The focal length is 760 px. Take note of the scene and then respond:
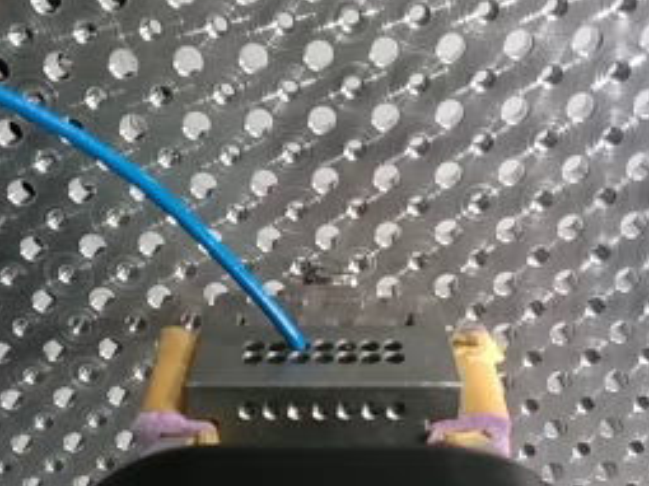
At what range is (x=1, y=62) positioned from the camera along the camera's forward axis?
0.240 m

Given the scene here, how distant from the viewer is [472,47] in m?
0.235

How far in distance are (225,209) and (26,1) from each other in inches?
3.43

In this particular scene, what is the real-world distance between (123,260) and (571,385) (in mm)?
167

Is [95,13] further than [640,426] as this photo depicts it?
No

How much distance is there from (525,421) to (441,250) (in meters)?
0.078

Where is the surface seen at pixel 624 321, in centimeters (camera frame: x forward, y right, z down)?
(27.2, 10.6, 2.8)

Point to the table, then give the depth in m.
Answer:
(599, 110), 0.243 m

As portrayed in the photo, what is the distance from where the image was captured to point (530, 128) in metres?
0.245

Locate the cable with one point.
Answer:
[123, 166]

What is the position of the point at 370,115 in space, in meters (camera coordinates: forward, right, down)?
(0.244, 0.015, -0.040)

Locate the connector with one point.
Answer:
(321, 382)

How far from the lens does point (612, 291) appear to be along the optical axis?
267mm

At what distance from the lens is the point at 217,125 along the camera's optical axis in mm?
245

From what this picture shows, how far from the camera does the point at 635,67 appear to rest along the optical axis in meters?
0.238

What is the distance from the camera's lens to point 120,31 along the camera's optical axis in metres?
0.234

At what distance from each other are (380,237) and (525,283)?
0.174 ft

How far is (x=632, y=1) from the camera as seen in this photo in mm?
230
